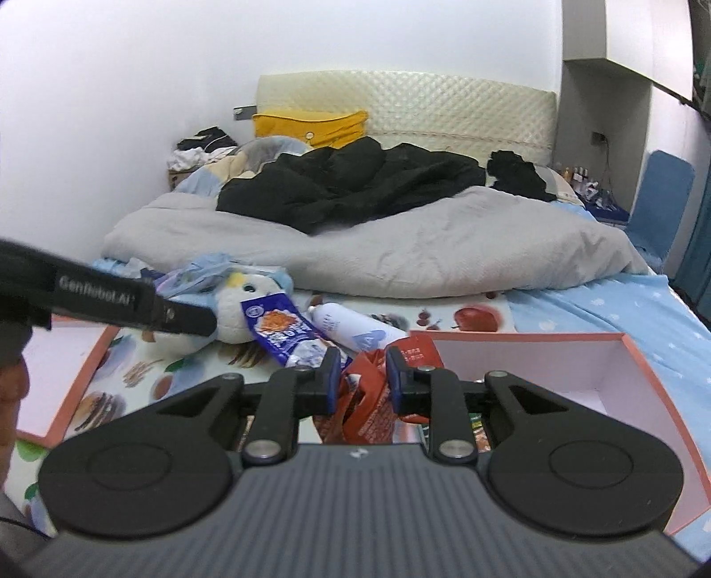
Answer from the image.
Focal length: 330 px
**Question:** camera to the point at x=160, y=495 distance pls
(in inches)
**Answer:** 1.5 in, roughly.

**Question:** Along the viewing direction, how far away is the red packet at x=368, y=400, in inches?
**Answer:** Approximately 4.7 in.

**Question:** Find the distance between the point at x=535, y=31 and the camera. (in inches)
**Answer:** 53.4 in.

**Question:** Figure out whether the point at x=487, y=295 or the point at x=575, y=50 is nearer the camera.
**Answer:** It's the point at x=487, y=295.

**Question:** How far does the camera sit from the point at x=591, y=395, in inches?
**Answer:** Looks like 15.7 in.

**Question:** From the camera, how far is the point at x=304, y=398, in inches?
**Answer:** The point at x=304, y=398 sits about 3.5 in away.

